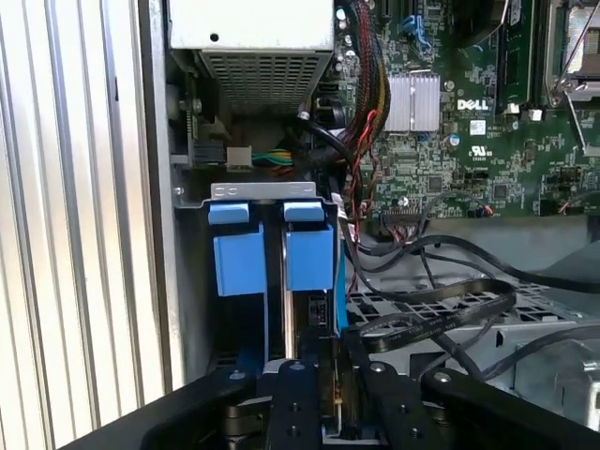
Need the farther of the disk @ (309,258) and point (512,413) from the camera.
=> disk @ (309,258)
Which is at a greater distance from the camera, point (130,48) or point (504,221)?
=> point (504,221)
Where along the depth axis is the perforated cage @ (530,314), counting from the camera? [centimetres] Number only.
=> 25.6
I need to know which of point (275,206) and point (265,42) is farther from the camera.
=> point (275,206)
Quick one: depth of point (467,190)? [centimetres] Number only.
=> 30.9
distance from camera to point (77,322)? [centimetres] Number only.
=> 29.8
